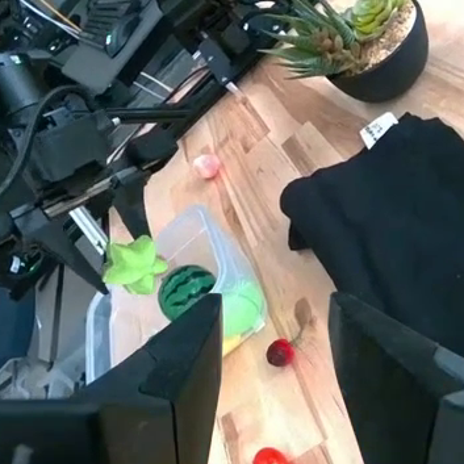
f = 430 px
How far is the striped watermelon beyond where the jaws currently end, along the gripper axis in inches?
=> 10.5
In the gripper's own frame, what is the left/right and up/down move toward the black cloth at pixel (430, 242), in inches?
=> 5.0 right and 2.2 down
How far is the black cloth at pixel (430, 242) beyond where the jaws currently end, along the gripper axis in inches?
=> 7.6
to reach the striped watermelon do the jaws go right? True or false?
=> False.
